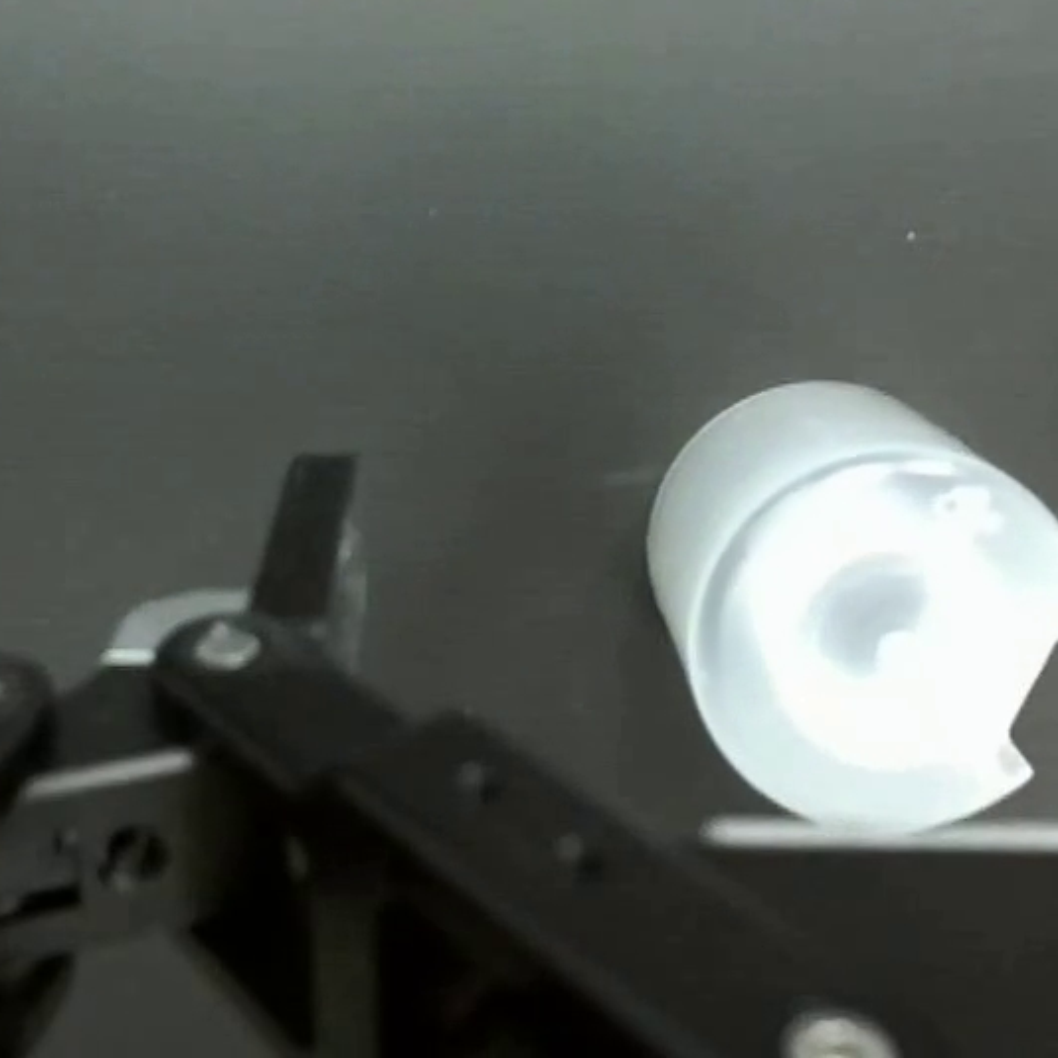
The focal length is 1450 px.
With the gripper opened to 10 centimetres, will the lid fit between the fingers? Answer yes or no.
Yes.
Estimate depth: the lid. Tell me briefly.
It's 21.2 centimetres away.
